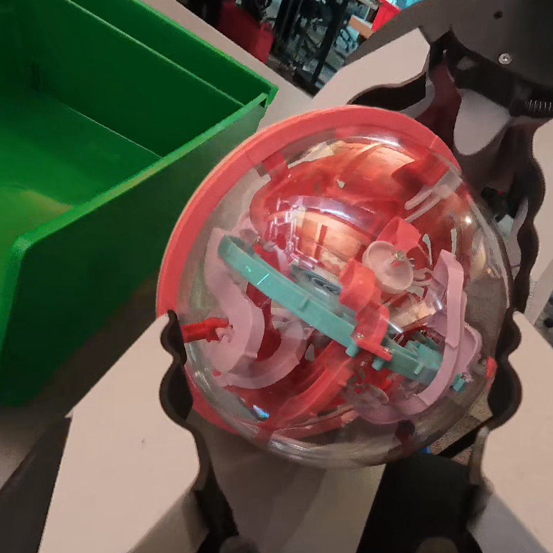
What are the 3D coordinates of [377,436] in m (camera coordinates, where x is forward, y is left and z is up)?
(0.126, -0.037, -0.059)

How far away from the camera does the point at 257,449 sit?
201 mm

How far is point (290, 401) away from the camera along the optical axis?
0.130m

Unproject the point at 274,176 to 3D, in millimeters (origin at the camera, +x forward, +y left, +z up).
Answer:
(145, -1, 33)

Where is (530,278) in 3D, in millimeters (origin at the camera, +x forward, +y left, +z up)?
(142, -104, -1)

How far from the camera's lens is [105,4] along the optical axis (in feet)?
1.174

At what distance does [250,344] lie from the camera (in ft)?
0.425

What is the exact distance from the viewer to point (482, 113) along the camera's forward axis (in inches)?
7.56

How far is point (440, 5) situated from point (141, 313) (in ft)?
0.750

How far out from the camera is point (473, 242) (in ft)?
0.433

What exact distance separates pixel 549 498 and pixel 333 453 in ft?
0.277

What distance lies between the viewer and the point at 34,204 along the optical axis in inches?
11.29

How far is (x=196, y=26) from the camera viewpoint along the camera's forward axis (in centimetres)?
81.0

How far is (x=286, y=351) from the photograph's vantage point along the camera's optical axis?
13.0 centimetres
